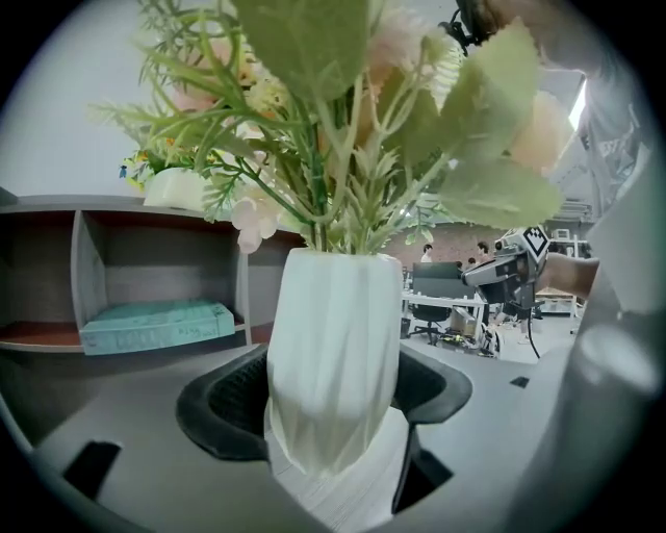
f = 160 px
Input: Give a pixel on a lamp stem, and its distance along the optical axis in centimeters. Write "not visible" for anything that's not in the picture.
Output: not visible
Input: Locate a white ribbed vase with one point. Write "not visible" for anything that's not in the picture.
Output: (334, 364)
